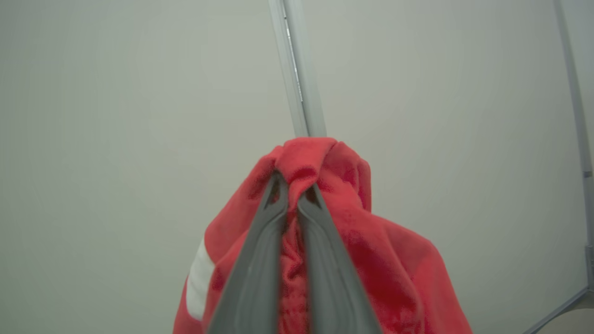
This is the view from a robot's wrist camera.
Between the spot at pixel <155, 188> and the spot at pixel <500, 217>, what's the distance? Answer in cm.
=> That's roughly 89.8 cm.
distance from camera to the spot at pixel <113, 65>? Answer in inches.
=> 14.4 in from the camera.
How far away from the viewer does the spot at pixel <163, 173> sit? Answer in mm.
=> The spot at pixel <163, 173> sits about 386 mm away.
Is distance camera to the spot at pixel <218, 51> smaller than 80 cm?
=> yes
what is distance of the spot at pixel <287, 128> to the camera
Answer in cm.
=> 45.9 cm from the camera.
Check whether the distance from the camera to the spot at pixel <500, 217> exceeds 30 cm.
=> yes
